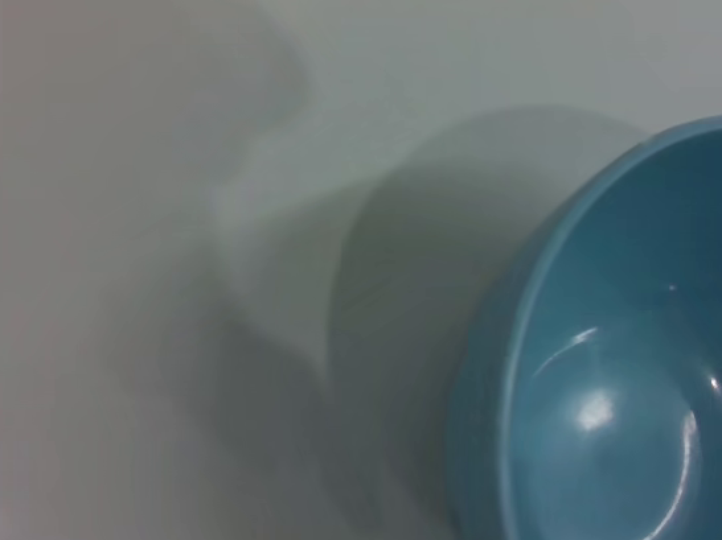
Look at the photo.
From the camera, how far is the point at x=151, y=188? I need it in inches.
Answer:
7.9 inches
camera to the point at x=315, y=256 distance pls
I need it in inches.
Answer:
8.3 inches
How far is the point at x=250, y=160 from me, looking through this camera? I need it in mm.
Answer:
210 millimetres
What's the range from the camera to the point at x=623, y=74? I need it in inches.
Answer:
9.8 inches
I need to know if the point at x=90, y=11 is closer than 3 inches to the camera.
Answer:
No
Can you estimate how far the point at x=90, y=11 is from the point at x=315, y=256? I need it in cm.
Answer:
8.5 centimetres
